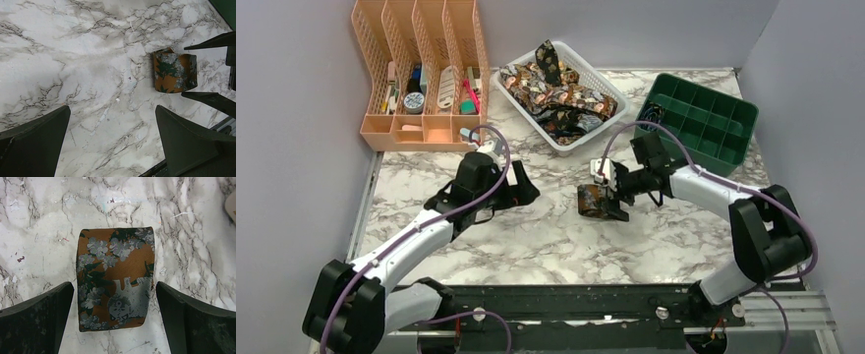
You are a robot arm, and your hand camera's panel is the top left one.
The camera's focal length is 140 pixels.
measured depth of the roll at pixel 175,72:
255 millimeters.
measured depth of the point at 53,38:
197 millimeters.
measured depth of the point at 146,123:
305 millimeters.
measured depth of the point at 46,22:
190 millimeters.
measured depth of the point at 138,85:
284 millimeters.
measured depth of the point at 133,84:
277 millimeters.
